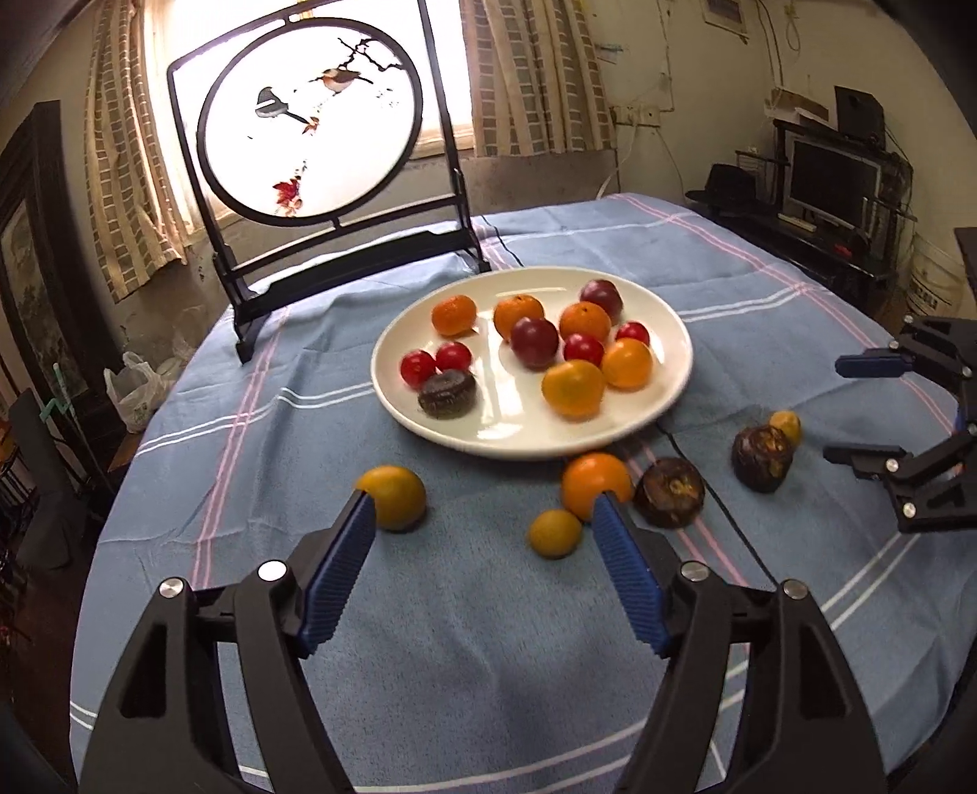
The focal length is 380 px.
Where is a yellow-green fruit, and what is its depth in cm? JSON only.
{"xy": [398, 491], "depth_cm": 20.1}
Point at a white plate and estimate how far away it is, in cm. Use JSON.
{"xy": [510, 422], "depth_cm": 25.7}
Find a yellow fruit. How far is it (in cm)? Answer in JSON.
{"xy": [785, 420], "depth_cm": 19.2}
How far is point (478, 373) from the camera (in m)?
0.304
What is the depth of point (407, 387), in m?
0.291
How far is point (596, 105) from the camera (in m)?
0.784
